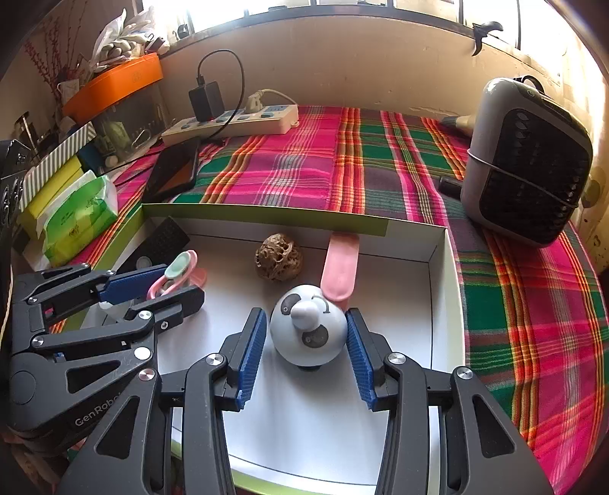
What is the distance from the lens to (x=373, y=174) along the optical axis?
0.22 meters

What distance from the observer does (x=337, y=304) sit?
0.380ft

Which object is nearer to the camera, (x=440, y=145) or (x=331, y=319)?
(x=331, y=319)

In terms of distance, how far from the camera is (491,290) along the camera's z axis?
12.8cm

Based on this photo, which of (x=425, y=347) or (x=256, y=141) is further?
(x=256, y=141)

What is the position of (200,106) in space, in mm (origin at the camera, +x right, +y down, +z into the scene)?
(-171, -249, 307)

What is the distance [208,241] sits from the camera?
17.8 centimetres

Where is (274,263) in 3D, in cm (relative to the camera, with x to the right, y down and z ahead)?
(-1.6, 0.4, 13.1)

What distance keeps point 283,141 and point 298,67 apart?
0.737 feet

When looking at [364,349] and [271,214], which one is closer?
[364,349]

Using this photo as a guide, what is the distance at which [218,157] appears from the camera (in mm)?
275

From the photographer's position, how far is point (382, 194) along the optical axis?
0.20 metres

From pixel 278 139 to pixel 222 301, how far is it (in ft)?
0.79

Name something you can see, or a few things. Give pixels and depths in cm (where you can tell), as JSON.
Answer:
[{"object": "black remote", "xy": [160, 244], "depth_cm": 15.4}, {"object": "grey heater", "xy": [529, 160]}, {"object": "brown carved ball", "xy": [279, 257], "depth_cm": 13.3}, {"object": "orange box", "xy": [114, 80]}]

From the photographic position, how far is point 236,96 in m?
0.41

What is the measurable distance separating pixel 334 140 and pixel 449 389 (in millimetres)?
294

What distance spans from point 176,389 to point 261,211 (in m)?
0.12

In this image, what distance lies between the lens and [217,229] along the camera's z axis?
17.2cm
